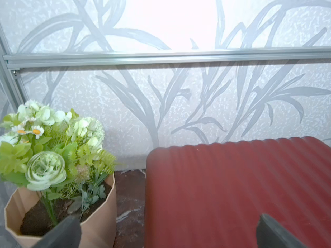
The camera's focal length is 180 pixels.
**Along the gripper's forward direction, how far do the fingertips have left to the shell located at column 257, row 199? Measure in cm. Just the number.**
12.6

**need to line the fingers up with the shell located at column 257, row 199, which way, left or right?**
right

